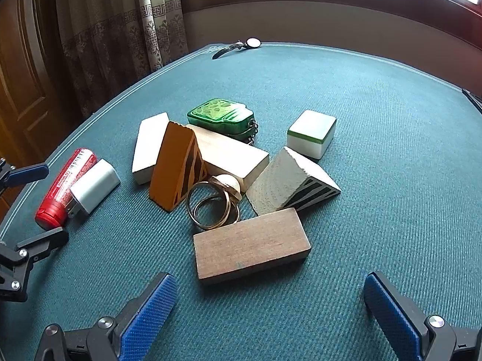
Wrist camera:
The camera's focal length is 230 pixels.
Give me a length estimate for the wooden block at pixel <258, 243>. Use centimetres. Number only.
Answer: 6
Is the breadth of the wooden block at pixel <258, 243> smaller than 7 centimeters?
Answer: yes
How far does the wooden block at pixel <258, 243> lie from the point of view of this shot in centimetres? Number only.
Answer: 12
